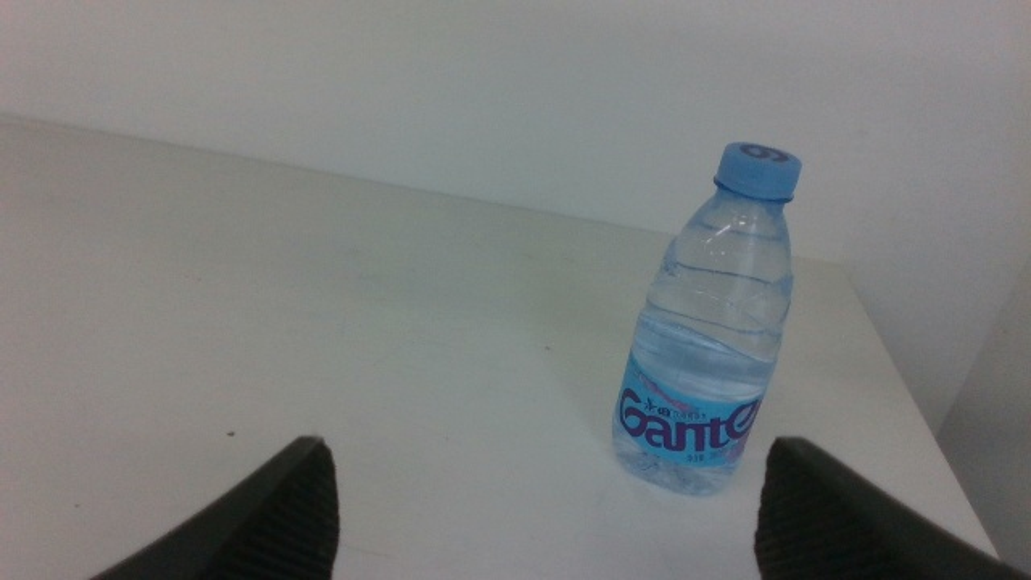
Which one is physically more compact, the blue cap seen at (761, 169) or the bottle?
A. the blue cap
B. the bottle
A.
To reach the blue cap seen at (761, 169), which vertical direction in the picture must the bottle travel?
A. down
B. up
B.
